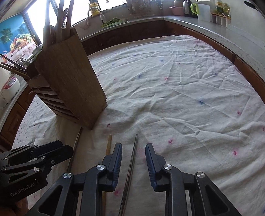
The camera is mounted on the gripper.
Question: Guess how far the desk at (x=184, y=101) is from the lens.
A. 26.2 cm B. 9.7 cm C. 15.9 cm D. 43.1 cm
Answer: C.

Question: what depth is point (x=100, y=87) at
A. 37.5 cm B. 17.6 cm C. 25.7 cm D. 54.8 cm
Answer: B.

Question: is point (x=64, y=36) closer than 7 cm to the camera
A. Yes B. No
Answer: B.

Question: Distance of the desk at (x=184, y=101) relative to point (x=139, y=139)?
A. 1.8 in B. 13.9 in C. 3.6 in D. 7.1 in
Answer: C.

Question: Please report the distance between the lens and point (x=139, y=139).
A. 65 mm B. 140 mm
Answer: B.

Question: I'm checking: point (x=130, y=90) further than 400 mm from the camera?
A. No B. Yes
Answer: A.

